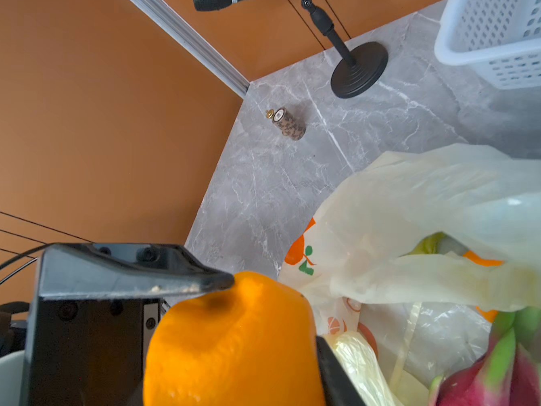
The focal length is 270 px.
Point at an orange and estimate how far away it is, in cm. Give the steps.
Position in the image: (229, 338)
Opposite edges: (146, 358), (316, 358)
Apparent size = 316 - 146 = 170 px
Actual size: about 4.7 cm
Depth = focal length * actual size / apparent size = 270 * 4.7 / 170 = 7.5 cm
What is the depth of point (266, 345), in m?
0.072
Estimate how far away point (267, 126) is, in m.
0.733
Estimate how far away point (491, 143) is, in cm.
33.3
